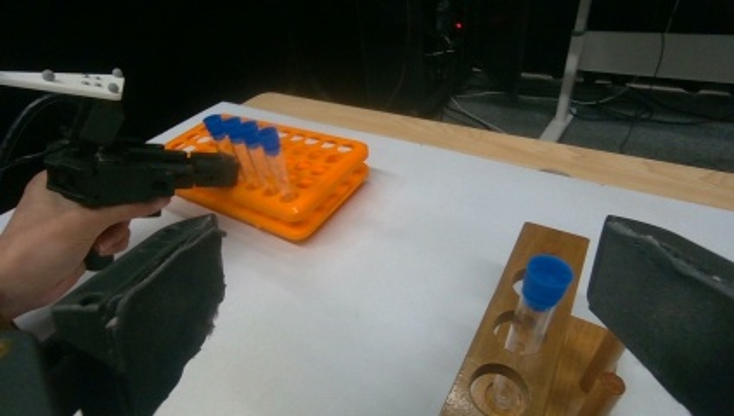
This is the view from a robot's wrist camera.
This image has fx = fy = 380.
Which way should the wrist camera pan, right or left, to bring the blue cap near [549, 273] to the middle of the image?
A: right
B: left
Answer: A
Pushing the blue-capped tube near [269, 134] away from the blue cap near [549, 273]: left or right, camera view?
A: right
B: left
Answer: B
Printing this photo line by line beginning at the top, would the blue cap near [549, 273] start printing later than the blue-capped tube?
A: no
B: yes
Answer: B
